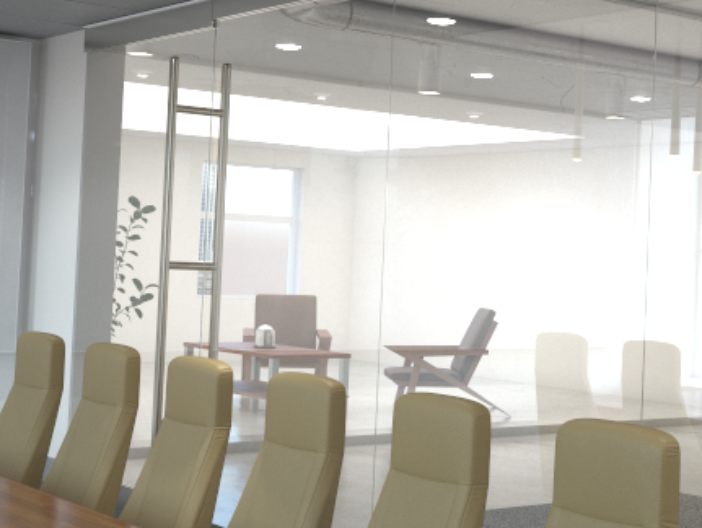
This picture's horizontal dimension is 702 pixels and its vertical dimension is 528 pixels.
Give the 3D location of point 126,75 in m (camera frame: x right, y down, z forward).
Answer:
(-1.61, -1.36, 10.63)

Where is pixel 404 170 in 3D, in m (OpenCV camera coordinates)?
(0.29, -0.50, 7.76)

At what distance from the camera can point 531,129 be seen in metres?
6.92

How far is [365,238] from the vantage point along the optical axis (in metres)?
8.05

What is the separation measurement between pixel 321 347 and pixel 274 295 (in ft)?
2.01

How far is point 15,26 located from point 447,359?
556 centimetres

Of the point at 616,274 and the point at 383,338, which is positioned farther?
the point at 383,338

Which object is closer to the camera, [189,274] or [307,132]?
[307,132]

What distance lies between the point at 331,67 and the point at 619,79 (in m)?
2.39

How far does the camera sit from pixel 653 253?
245 inches

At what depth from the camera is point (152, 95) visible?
10.3m

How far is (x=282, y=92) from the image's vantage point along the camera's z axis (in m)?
8.83

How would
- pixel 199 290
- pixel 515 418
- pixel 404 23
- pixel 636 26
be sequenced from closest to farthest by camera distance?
pixel 636 26, pixel 515 418, pixel 404 23, pixel 199 290

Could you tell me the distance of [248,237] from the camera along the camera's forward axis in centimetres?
911

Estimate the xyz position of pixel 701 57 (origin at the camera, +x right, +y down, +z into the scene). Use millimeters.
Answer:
(1488, -877, 6015)

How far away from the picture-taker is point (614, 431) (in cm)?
391

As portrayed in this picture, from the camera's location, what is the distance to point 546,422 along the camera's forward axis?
22.2ft

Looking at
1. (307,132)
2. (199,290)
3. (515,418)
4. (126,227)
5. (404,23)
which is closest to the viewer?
(515,418)

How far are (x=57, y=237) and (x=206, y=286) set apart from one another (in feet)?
8.14

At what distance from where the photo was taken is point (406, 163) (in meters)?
7.75

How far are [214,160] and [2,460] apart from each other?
2916 millimetres

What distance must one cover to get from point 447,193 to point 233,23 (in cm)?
256

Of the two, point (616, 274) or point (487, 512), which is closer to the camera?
point (616, 274)
